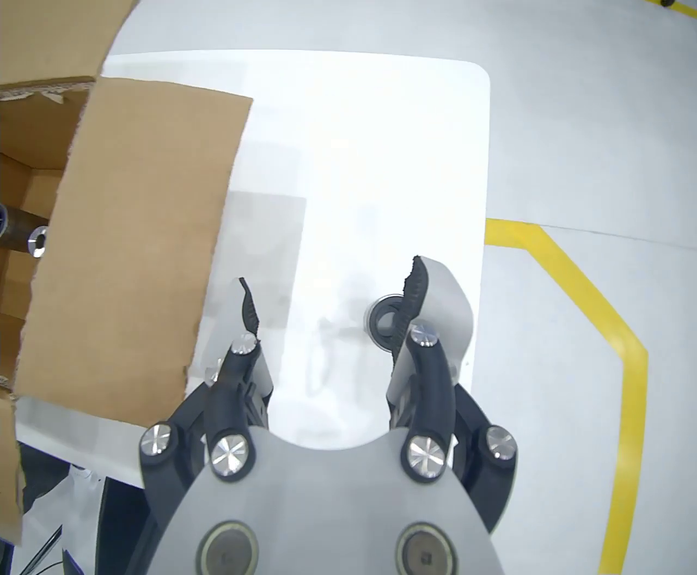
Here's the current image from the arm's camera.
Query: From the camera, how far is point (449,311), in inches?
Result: 3.5
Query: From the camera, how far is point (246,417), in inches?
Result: 2.8
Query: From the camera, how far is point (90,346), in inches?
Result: 6.2
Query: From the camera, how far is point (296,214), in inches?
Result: 12.6
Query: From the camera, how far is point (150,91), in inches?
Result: 6.9
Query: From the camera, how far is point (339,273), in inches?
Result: 12.0
